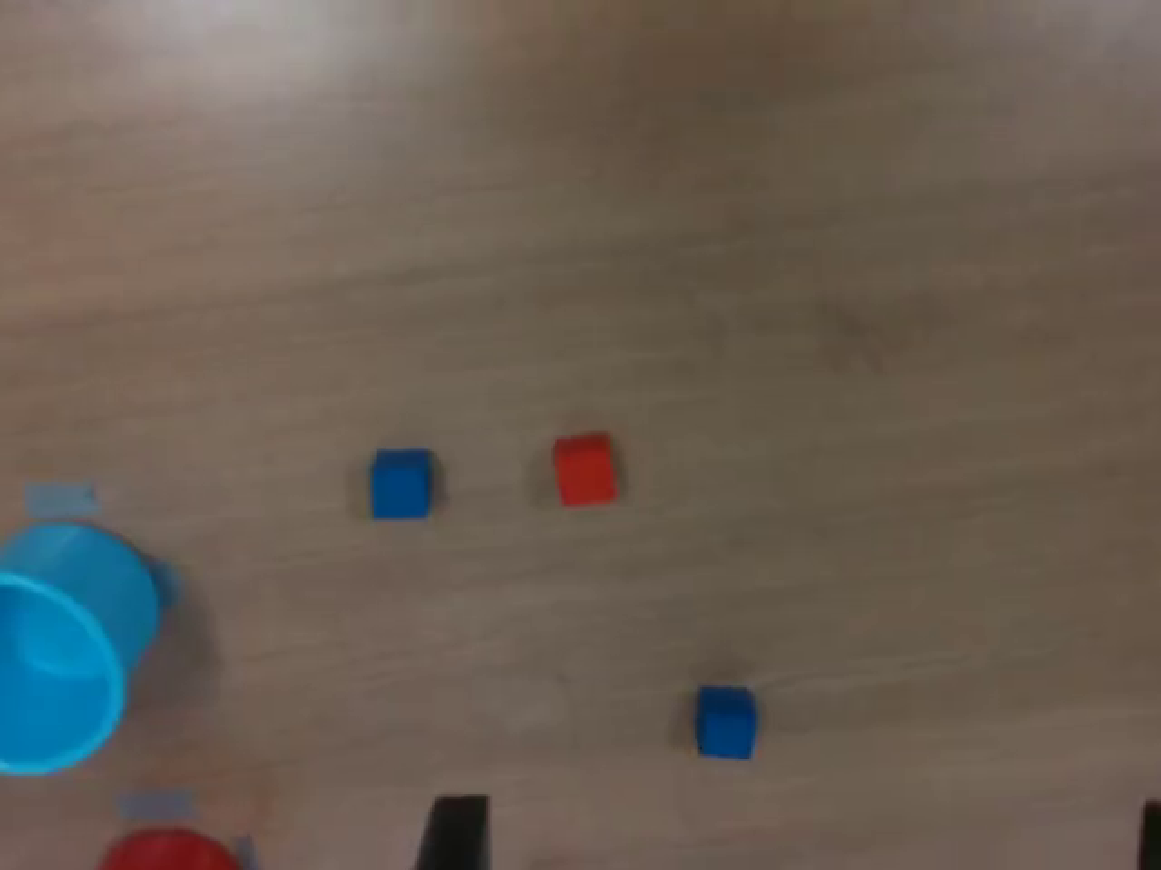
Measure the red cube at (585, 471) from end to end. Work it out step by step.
Actual size ≈ 3.4 cm
Edge pixels: (580, 435), (590, 505)
Size in the image = √((590 − 580)² + (505 − 435)²) = 71 px
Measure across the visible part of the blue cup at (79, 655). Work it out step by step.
Actual size ≈ 10.7 cm
Edge pixels: (79, 526), (79, 762)
Size in the image = 762 − 526 = 236 px
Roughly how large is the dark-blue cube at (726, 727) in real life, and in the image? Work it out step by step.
Actual size ≈ 3.5 cm
Edge pixels: (726, 687), (726, 758)
Size in the image = 758 − 687 = 71 px
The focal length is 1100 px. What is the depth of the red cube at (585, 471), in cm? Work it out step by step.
Depth = focal length × actual size / size in the image = 1100 × 3.4 / 71 = 52.7 cm
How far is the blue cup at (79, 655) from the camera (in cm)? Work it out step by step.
Depth = focal length × actual size / size in the image = 1100 × 10.7 / 236 = 49.9 cm
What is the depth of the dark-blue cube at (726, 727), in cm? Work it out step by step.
Depth = focal length × actual size / size in the image = 1100 × 3.5 / 71 = 54.2 cm
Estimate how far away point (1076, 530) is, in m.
0.551
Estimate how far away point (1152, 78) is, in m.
0.482
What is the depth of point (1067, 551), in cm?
55.5
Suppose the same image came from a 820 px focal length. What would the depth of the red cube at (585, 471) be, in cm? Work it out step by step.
Depth = focal length × actual size / size in the image = 820 × 3.4 / 71 = 39.3 cm
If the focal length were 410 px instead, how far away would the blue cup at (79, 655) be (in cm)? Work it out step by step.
Depth = focal length × actual size / size in the image = 410 × 10.7 / 236 = 18.6 cm
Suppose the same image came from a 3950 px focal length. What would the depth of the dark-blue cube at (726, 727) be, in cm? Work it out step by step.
Depth = focal length × actual size / size in the image = 3950 × 3.5 / 71 = 194.7 cm
